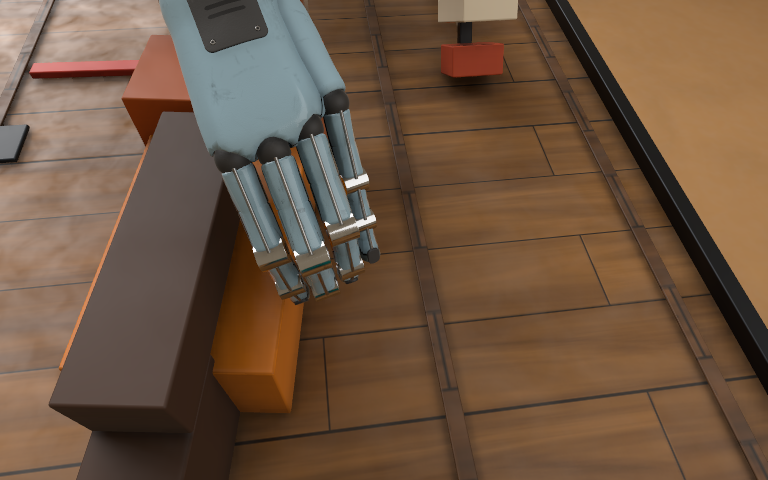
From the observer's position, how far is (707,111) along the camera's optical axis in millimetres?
1712

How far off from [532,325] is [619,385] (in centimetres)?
8.4

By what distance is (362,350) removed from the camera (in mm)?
432

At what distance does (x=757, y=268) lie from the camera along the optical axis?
4.444 ft

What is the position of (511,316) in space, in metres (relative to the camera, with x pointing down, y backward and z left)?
(0.069, -0.455, -0.115)

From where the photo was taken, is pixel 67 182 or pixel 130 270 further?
pixel 67 182

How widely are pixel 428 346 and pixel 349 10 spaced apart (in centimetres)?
51.9

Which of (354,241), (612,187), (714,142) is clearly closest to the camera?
(354,241)

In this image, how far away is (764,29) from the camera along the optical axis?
200.2 cm

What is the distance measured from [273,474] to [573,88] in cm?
55.7

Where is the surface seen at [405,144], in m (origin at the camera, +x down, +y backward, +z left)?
(-0.109, -0.574, -0.025)

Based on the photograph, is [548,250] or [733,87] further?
[733,87]

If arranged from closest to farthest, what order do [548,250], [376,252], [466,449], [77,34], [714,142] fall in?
[376,252], [466,449], [548,250], [77,34], [714,142]

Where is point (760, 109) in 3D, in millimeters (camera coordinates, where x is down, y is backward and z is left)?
(-448, -1725, -1294)

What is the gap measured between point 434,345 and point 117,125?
1.444ft

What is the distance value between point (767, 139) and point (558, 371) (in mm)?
1701

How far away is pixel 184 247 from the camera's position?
30.9cm

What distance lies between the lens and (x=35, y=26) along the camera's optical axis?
26.46 inches

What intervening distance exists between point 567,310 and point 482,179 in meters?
0.168

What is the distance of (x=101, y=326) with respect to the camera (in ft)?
0.911

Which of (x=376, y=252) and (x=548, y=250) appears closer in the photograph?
(x=376, y=252)

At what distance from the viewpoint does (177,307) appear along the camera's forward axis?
28.6 cm

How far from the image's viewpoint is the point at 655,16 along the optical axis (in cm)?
203.2
